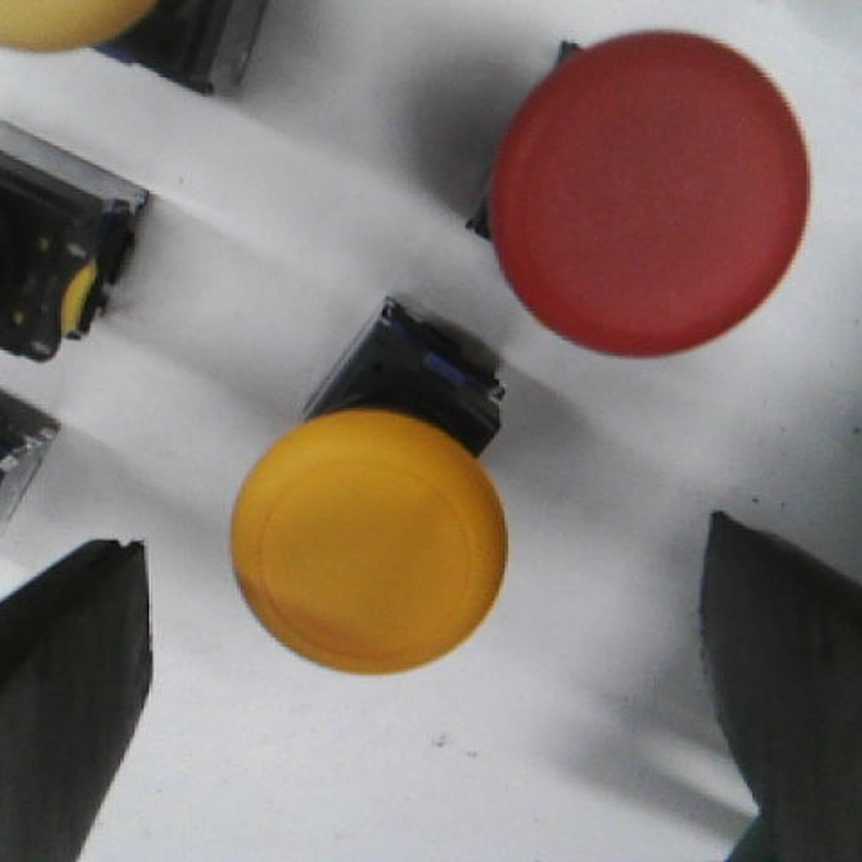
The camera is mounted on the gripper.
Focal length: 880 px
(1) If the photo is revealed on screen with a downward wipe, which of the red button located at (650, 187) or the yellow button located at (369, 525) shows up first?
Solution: the red button
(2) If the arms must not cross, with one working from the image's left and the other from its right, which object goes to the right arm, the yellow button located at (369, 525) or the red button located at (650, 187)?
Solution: the red button
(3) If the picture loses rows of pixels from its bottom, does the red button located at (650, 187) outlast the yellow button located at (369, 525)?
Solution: yes
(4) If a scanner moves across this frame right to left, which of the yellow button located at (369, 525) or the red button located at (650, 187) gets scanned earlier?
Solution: the red button
